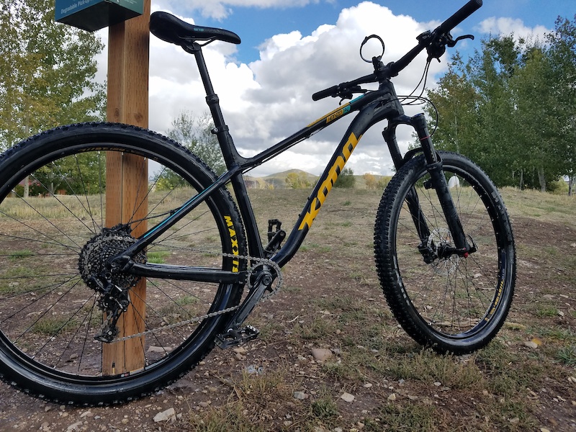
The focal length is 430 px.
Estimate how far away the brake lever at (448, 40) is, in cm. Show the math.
Endpoints: (428, 60), (468, 34)
Physical size ≈ 14.8 cm
Size in pixels = √((468 − 428)² + (60 − 34)²) = 48 px
Depth = focal length × physical size ÷ size in pixels = 430 × 14.8 ÷ 48 = 132.6 cm
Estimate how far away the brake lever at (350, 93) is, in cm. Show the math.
Endpoints: (338, 103), (367, 89)
Physical size ≈ 12.9 cm
Size in pixels = √((367 − 338)² + (103 − 89)²) = 32 px
Depth = focal length × physical size ÷ size in pixels = 430 × 12.9 ÷ 32 = 173.3 cm
